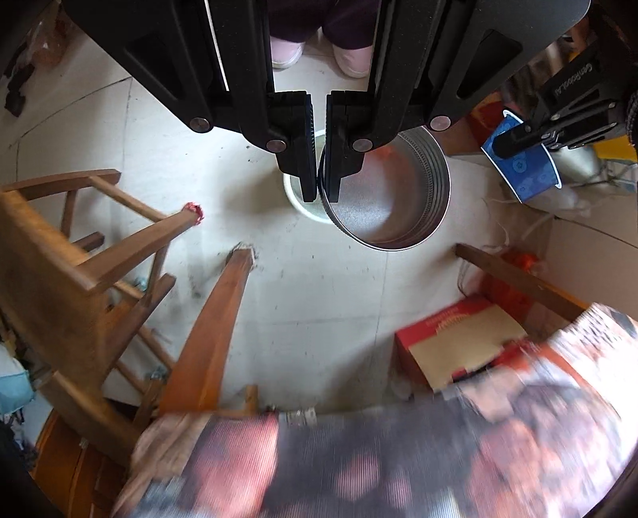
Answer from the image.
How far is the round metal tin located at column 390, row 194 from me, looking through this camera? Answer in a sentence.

In camera coordinates, the round metal tin located at column 390, row 194 has a depth of 0.139 m.

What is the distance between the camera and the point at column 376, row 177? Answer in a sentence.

The point at column 376, row 177 is at a depth of 0.137 m.

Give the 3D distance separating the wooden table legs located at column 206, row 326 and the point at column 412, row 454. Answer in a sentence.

The straight-line distance between the wooden table legs located at column 206, row 326 and the point at column 412, row 454 is 0.270 m.

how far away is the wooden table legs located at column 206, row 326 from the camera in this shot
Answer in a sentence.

The distance between the lens and the wooden table legs located at column 206, row 326 is 0.280 m.

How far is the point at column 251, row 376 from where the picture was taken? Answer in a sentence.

The estimated depth of the point at column 251, row 376 from the camera is 0.757 m.

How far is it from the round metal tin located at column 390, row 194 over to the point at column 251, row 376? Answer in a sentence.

A straight line from the round metal tin located at column 390, row 194 to the point at column 251, row 376 would be 0.827 m long.

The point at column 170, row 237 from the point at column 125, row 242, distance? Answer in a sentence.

The distance from the point at column 170, row 237 to the point at column 125, row 242 is 0.134 m.

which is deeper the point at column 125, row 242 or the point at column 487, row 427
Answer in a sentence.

Between the point at column 125, row 242 and the point at column 487, row 427, the one lying at greater depth is the point at column 125, row 242.

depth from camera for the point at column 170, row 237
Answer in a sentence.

Relative to the camera, the point at column 170, row 237 sits at a depth of 0.396 m.

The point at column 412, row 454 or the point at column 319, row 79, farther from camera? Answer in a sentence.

Seen from the camera, of the point at column 412, row 454 and the point at column 319, row 79 the further one is the point at column 319, row 79.

